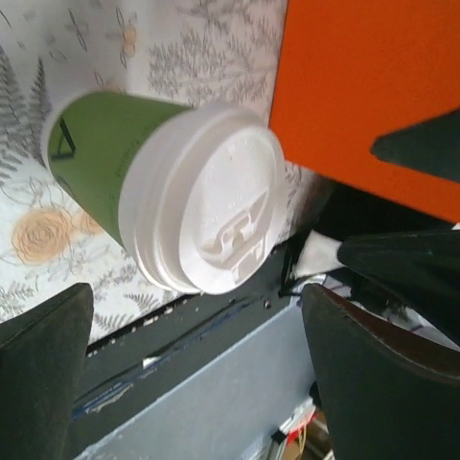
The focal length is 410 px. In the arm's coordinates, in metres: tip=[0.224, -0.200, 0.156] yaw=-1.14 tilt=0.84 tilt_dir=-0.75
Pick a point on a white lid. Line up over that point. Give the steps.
White lid: pixel (204, 194)
Spot straight below the gripper: (145, 251)
Error right in the image ~ 0.023 m
Error up in the image ~ 0.021 m
Image right, in the arm's axes = (cos(yaw), sin(yaw)) = (cos(-1.14), sin(-1.14)) = (0.418, -0.909)
Image up, in the arm's axes = (-sin(yaw), cos(yaw)) = (0.909, 0.418)
Move = error right * image right + error up * image up = 0.023 * (0.418, -0.909) + 0.021 * (0.909, 0.418) = (0.029, -0.012) m
Goal = tip + move = (0.224, -0.200) + (0.029, -0.012) = (0.253, -0.212) m
Distance to move = sqrt(0.029**2 + (-0.012)**2) = 0.031 m
Lined up before the move (within 0.02 m)? 0.031 >= 0.02, so no
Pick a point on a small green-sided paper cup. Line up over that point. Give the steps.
Small green-sided paper cup: pixel (105, 124)
Spot straight below the gripper: (145, 251)
Error right in the image ~ 0.023 m, after correcting for the viewing angle (in raw pixels, the point is left of the landing spot)
Error up in the image ~ 0.033 m
Image right, in the arm's axes = (cos(yaw), sin(yaw)) = (cos(-1.14), sin(-1.14)) = (0.418, -0.909)
Image up, in the arm's axes = (-sin(yaw), cos(yaw)) = (0.909, 0.418)
Move = error right * image right + error up * image up = 0.023 * (0.418, -0.909) + 0.033 * (0.909, 0.418) = (0.040, -0.007) m
Goal = tip + move = (0.224, -0.200) + (0.040, -0.007) = (0.264, -0.207) m
Distance to move = sqrt(0.040**2 + (-0.007)**2) = 0.041 m
Lined up before the move (within 0.02 m)? 0.041 >= 0.02, so no
